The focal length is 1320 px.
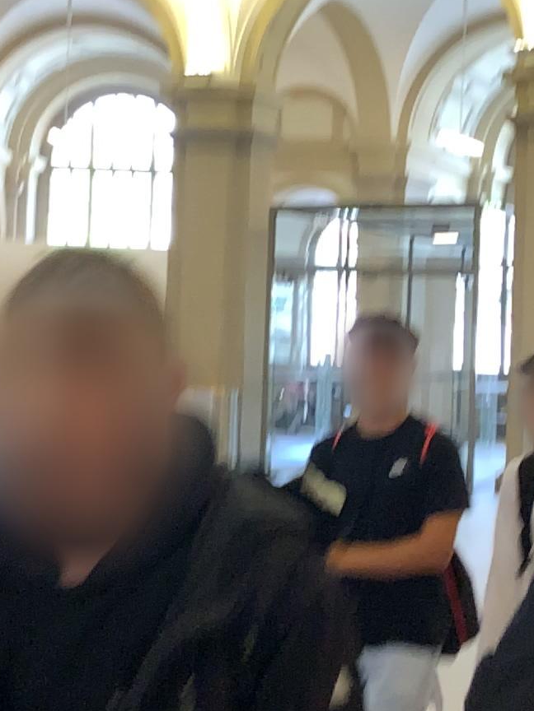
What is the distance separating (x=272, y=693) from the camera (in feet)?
4.51

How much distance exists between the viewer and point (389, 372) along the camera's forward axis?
3.50m

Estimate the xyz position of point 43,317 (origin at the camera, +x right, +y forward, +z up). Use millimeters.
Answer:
(-206, 1252, 36)

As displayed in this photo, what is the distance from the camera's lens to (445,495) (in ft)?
11.4

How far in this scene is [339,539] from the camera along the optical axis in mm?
3457

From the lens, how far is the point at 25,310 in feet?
4.15

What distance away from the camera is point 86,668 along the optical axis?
138 cm

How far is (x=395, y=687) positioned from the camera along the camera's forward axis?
11.4 ft

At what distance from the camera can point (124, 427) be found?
1.31 metres

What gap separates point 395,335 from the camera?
352 centimetres
